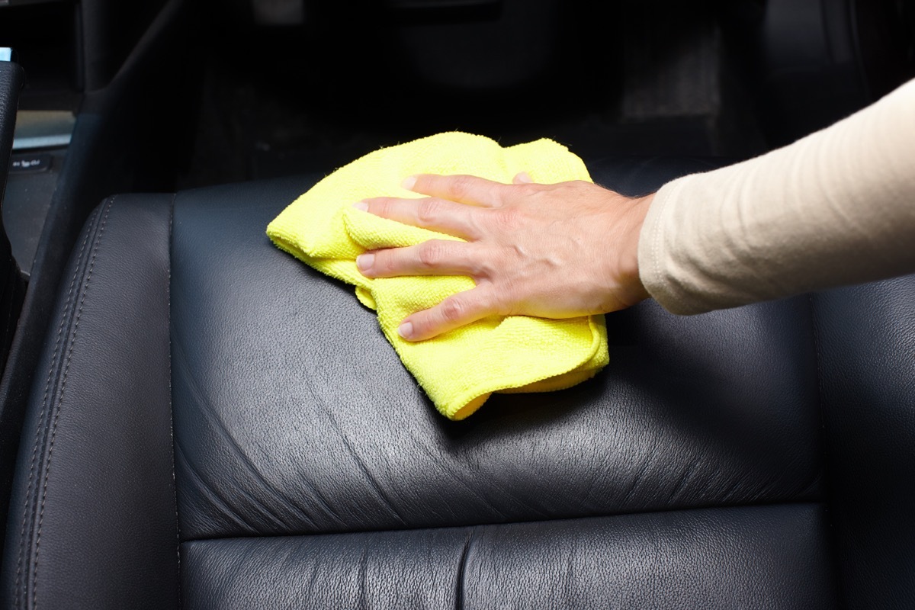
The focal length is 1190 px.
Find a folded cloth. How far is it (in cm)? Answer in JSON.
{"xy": [399, 297], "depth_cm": 77.8}
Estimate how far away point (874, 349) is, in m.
0.766
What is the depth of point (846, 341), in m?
0.782
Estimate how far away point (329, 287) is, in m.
0.815
